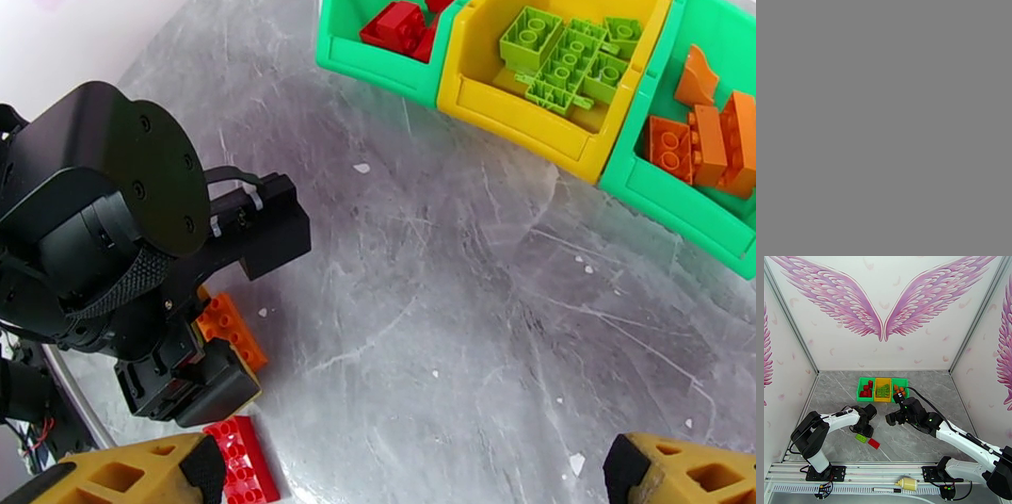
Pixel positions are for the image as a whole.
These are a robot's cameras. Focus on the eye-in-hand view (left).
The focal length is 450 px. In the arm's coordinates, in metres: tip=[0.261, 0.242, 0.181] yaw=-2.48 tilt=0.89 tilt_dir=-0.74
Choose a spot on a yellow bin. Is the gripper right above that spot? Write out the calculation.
Yellow bin: at (506, 116)
Where the gripper would land: (477, 437)
Gap right in the image ≈ 0.033 m
Gap up in the image ≈ 0.189 m
Image right, in the arm's axes = (cos(yaw), sin(yaw)) = (cos(-2.48), sin(-2.48)) = (-0.789, -0.614)
Image up, in the arm's axes = (-sin(yaw), cos(yaw)) = (0.614, -0.789)
Move = gap right * image right + gap up * image up = 0.033 * (-0.789, -0.614) + 0.189 * (0.614, -0.789) = (0.090, -0.169) m
Target = tip + move = (0.261, 0.242) + (0.090, -0.169) = (0.351, 0.073) m
Length of the move = sqrt(0.090^2 + (-0.169)^2) = 0.191 m
Lined up (within 0.02 m)? 0.191 >= 0.02, so no
